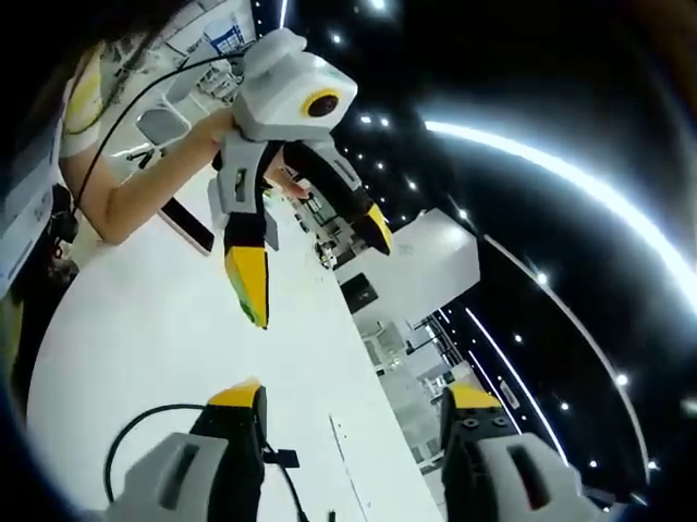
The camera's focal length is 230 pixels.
Which of these is closer to the viewer: the spot at pixel [304, 280] or the spot at pixel [473, 264]? Answer in a sentence.
Answer: Of the spot at pixel [304, 280] and the spot at pixel [473, 264], the shallower in depth is the spot at pixel [304, 280].
Which of these is closer to the viewer: the spot at pixel [387, 358] or the spot at pixel [512, 112]? Answer in a sentence.
Answer: Of the spot at pixel [387, 358] and the spot at pixel [512, 112], the shallower in depth is the spot at pixel [512, 112].
Which of these is closer to the viewer: the spot at pixel [491, 194] or the spot at pixel [333, 468]? Answer in a sentence.
Answer: Of the spot at pixel [491, 194] and the spot at pixel [333, 468], the shallower in depth is the spot at pixel [333, 468].
Would you say the spot at pixel [500, 214] sits under 100 cm away from the camera? Answer yes or no.
Answer: no
The spot at pixel [333, 468] is how far from the spot at pixel [491, 194]? Answer in a sentence.
Answer: A string stretched from the spot at pixel [491, 194] to the spot at pixel [333, 468] would measure 329 cm.
Checking: how far is the spot at pixel [500, 214] from the spot at pixel [304, 280]? Answer in a sentence.
Answer: The actual distance between the spot at pixel [500, 214] and the spot at pixel [304, 280] is close to 289 cm.
How far is the spot at pixel [512, 112] from the spot at pixel [473, 264]? Answer in a sentence.
Answer: distance from the spot at pixel [512, 112] to the spot at pixel [473, 264] is roughly 237 cm
